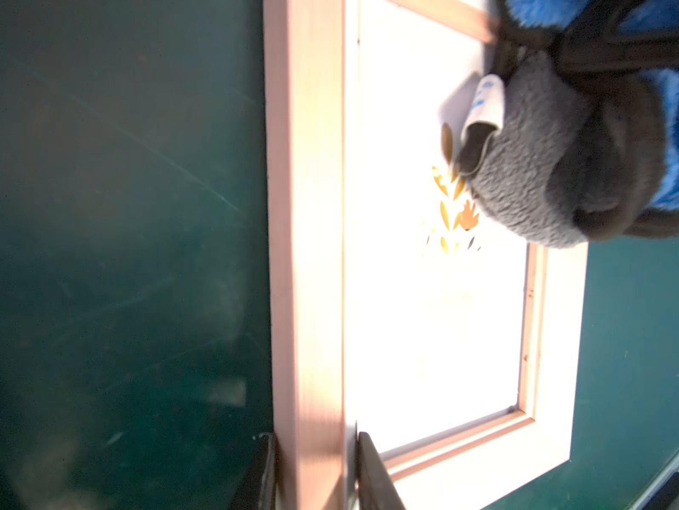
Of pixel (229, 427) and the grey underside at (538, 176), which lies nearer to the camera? pixel (229, 427)
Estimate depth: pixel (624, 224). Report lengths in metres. 0.098 metres
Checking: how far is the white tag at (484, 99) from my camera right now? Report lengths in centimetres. 11.0 centimetres
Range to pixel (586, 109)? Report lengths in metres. 0.102 metres
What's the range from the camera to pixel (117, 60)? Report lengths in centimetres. 6.8 centimetres
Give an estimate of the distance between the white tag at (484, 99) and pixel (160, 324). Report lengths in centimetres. 13.0 centimetres
